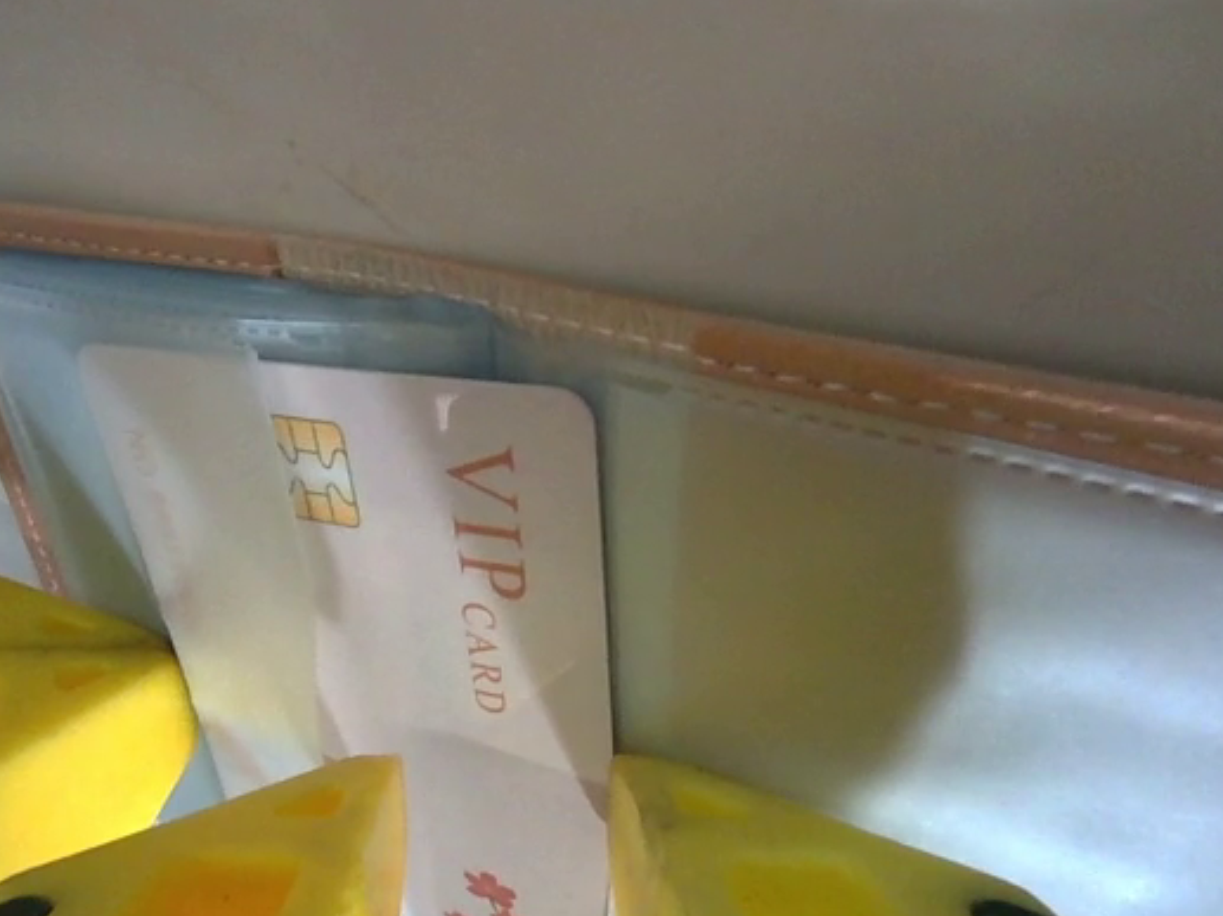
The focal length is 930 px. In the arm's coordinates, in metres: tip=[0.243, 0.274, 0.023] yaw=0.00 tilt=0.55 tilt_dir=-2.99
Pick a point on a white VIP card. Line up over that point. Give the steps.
White VIP card: pixel (497, 566)
Where the gripper would land: (522, 784)
Offset right in the image: about -0.003 m
Offset up in the image: about 0.027 m
Image right, in the arm's axes = (cos(yaw), sin(yaw)) = (cos(0.00), sin(0.00)) = (1.000, 0.000)
Image up, in the arm's axes = (-sin(yaw), cos(yaw)) = (0.000, 1.000)
Move = offset right * image right + offset up * image up = -0.003 * (1.000, 0.000) + 0.027 * (0.000, 1.000) = (-0.003, 0.027) m
New position = tip + move = (0.243, 0.274) + (-0.003, 0.027) = (0.240, 0.301) m
Distance to move = sqrt((-0.003)^2 + 0.027^2) = 0.027 m
Lined up already (within 0.02 m)? 0.027 >= 0.02, so no
